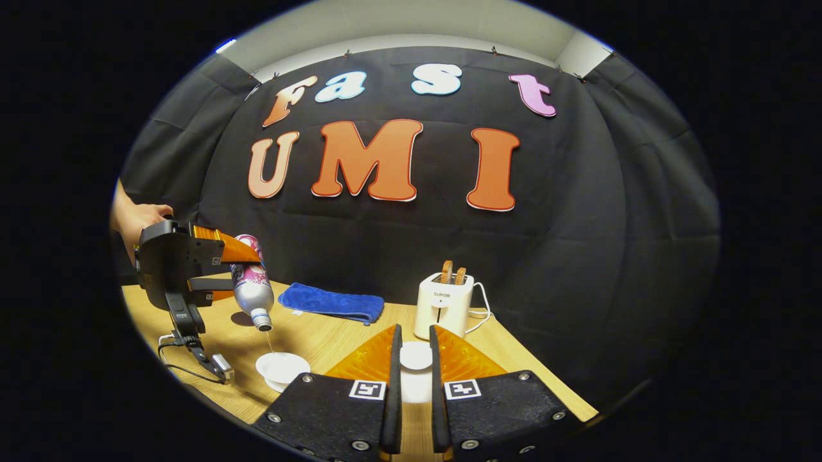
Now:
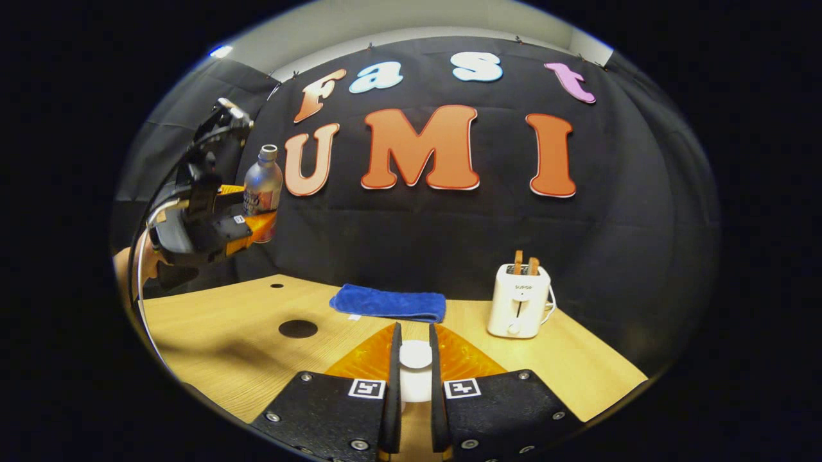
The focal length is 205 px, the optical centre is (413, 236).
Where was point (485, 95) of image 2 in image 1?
[437, 108]
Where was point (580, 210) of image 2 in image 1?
[519, 223]
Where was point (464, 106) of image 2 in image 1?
[412, 120]
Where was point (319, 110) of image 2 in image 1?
[286, 116]
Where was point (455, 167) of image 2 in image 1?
[395, 179]
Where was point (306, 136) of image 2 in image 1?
[270, 141]
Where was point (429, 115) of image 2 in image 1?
[378, 128]
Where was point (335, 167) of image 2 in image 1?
[291, 173]
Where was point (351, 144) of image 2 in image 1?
[308, 152]
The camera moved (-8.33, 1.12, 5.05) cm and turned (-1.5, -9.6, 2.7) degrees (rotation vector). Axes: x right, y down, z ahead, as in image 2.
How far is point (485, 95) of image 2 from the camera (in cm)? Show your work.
In image 1: (437, 108)
Lens distortion: too large to triangulate
Depth by eye ~ 47.7 cm
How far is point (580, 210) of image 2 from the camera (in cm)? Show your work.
In image 1: (519, 223)
Lens distortion: too large to triangulate
Depth by eye ~ 44.5 cm
